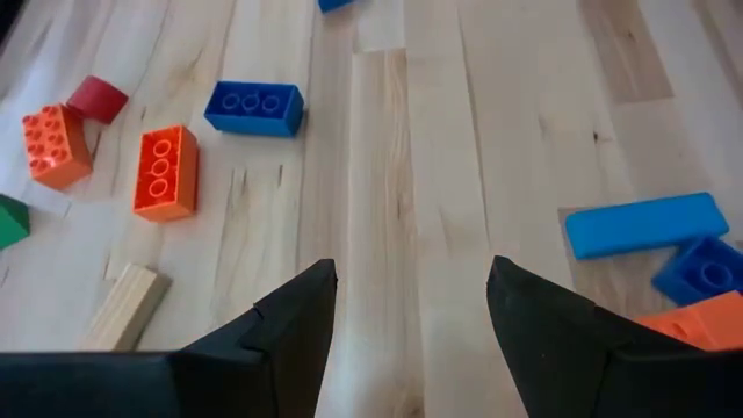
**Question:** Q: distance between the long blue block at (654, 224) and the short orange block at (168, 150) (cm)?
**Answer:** I'd say 30.7 cm.

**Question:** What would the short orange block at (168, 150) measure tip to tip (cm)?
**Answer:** Probably 6.9 cm.

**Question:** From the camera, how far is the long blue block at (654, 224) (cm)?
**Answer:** Its depth is about 20.3 cm.

